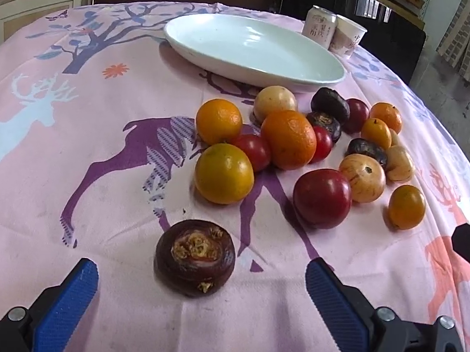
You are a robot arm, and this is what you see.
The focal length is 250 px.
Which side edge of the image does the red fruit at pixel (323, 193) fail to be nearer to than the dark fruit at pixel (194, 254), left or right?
left

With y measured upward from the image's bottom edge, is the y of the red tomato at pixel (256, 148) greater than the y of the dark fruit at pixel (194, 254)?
yes

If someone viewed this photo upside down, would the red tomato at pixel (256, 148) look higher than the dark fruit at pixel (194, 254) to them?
no

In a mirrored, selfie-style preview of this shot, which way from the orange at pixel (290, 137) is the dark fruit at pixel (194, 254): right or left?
right

